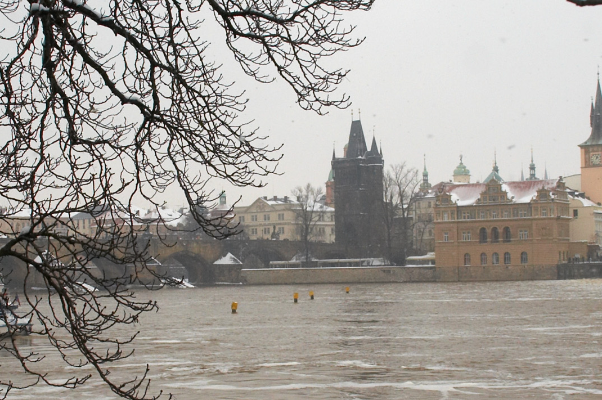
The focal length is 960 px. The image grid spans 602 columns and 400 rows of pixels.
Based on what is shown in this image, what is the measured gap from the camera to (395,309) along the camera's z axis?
4579cm

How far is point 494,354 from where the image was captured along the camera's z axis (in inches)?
948

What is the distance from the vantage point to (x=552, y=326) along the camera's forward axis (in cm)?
3262

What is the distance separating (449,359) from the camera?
23114 millimetres

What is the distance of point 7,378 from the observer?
69.3 feet

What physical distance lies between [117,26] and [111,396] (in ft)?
46.6

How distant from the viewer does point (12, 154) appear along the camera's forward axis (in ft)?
15.8

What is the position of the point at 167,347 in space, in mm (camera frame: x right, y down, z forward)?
(-3943, 4354, 28055)

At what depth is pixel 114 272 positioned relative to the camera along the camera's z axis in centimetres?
4600

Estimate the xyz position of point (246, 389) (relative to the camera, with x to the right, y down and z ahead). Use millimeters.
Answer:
(-1080, 3766, 18857)

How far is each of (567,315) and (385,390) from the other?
20983 mm

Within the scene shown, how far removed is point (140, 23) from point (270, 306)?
4629 cm

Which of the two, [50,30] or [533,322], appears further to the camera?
[533,322]

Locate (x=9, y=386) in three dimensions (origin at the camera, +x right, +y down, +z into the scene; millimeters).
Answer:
(-1578, 1013, 5129)

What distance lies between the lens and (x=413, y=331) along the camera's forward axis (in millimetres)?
32429

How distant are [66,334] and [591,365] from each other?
74.0 feet

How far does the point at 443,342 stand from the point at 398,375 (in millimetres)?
7414

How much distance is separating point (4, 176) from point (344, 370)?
17634mm

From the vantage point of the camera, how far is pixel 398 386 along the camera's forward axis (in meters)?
18.7

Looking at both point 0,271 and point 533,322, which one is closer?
point 0,271
